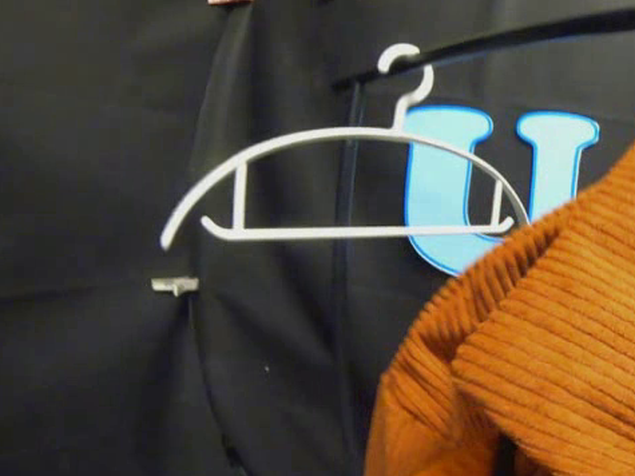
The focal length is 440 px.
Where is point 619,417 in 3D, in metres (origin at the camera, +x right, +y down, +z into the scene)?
(0.051, 0.040, 0.058)

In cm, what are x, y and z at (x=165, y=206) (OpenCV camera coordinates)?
(-36.9, -7.5, 95.8)

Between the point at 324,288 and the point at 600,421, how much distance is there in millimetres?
766

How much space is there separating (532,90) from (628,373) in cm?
64.6

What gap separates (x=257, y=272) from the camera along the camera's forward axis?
91.0cm

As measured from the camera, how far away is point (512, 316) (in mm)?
78

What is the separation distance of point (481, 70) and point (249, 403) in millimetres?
935

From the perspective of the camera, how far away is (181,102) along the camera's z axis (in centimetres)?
95.3

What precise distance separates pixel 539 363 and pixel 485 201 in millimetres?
602

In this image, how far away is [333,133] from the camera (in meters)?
0.340

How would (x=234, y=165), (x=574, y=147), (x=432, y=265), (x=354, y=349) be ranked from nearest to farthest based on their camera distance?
(x=234, y=165), (x=574, y=147), (x=432, y=265), (x=354, y=349)

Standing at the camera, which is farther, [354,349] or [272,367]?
[272,367]

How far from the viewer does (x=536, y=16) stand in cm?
55.7

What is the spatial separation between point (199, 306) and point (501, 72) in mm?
852

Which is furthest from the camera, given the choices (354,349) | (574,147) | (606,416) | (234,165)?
(354,349)

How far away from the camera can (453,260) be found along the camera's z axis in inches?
25.62

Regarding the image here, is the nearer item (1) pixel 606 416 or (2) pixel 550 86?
(1) pixel 606 416

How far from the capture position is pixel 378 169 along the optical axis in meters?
0.744

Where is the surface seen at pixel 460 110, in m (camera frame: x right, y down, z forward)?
(0.215, -0.234, 0.628)

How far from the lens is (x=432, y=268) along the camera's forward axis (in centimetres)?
68.3

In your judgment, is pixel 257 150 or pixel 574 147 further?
pixel 574 147

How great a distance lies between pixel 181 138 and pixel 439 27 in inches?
25.03

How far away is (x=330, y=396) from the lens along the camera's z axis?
0.857 meters
